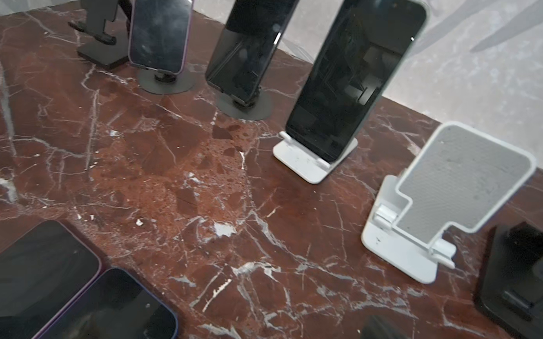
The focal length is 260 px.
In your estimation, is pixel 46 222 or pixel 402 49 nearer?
pixel 46 222

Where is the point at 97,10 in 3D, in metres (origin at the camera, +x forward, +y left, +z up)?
(0.346, 0.248, 0.211)

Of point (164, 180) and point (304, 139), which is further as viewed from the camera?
point (304, 139)

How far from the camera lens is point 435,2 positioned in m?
0.43

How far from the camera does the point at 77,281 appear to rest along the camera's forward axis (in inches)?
6.89

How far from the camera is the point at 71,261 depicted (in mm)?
182

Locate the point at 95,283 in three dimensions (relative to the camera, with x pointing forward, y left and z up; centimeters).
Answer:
(17.8, 13.1, -8.0)

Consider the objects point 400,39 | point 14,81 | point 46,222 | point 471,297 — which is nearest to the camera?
point 46,222

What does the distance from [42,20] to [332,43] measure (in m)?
0.51

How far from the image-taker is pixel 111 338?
0.16 m

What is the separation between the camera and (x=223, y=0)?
584mm

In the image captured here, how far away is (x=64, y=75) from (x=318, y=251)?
1.301ft

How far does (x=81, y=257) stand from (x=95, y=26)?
323 millimetres

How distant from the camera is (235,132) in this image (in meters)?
0.34

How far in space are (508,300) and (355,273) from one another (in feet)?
0.35

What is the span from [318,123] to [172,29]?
208mm

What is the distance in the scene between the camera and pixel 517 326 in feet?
0.81

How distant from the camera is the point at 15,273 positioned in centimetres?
16.7

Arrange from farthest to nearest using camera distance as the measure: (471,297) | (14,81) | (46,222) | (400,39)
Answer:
(14,81) → (471,297) → (400,39) → (46,222)

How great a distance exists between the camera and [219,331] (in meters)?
0.19

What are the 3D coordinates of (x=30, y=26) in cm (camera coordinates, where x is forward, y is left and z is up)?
(40.0, 41.5, 23.2)

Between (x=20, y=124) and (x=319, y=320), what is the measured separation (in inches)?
14.34

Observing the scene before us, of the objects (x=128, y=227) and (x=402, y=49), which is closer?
(x=128, y=227)
